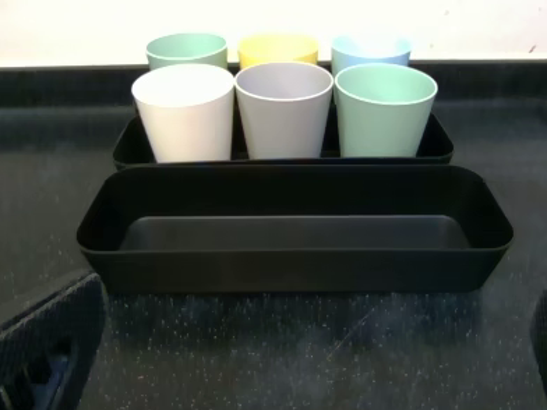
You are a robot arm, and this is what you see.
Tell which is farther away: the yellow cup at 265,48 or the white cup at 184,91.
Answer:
yellow cup
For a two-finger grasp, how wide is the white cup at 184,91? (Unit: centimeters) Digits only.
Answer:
6.4
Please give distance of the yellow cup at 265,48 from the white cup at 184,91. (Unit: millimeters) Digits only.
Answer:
114
